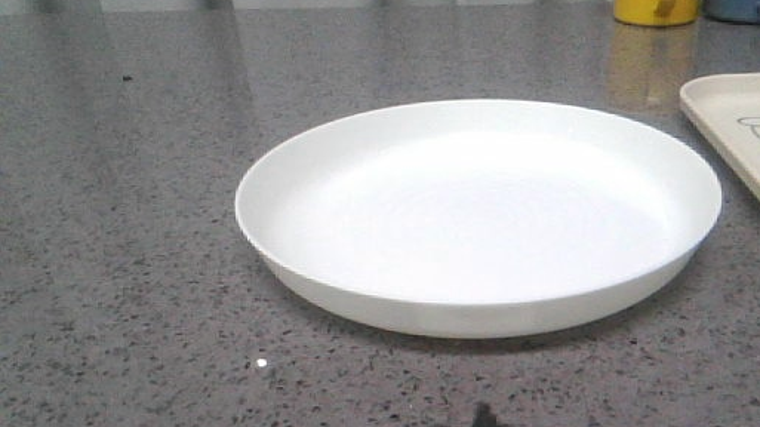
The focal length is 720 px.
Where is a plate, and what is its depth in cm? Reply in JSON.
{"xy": [477, 218], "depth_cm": 30.3}
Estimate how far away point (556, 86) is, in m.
0.463
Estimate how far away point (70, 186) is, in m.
0.337
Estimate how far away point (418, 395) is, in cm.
20.9
